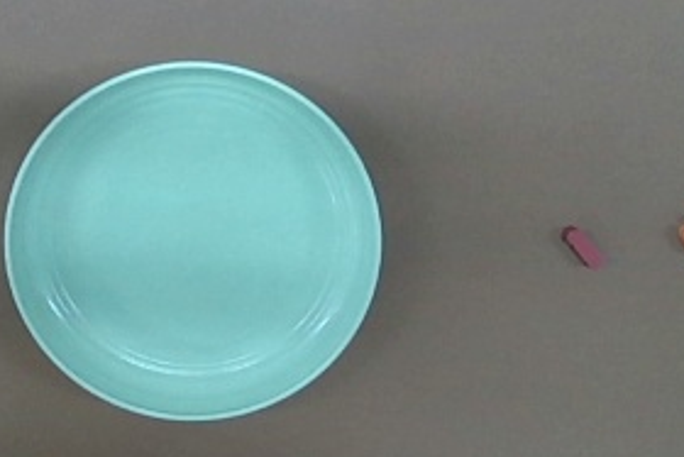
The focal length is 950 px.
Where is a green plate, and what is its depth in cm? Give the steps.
Position in the image: (194, 221)
Endpoints: (6, 241), (379, 241)
Apparent span = 379 − 6 = 373 px
Physical span ≈ 19.6 cm
Distance from the camera = focal length × physical span ÷ apparent span = 950 × 19.6 ÷ 373 = 49.9 cm
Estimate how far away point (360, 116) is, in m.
0.51
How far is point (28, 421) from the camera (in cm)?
54.7
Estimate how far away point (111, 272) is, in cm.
52.3
